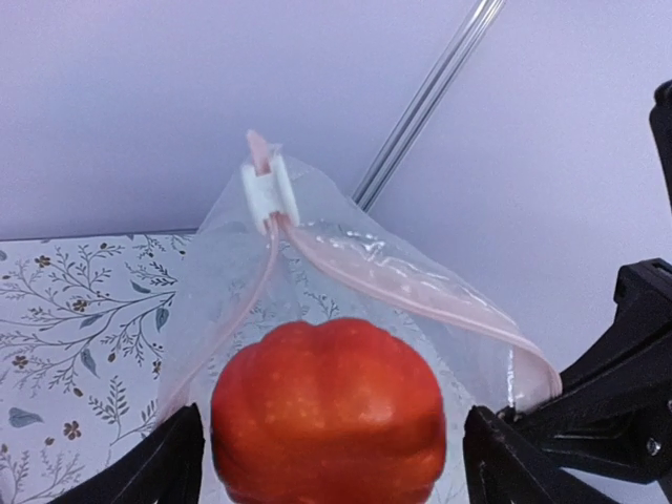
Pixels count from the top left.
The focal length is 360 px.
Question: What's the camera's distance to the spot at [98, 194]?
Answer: approximately 35.7 cm

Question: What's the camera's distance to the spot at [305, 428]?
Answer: approximately 8.7 cm

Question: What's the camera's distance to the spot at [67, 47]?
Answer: approximately 22.9 cm

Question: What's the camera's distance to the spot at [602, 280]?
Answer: approximately 40.1 cm

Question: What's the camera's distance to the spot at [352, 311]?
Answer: approximately 50.4 cm

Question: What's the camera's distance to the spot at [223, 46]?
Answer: approximately 32.7 cm

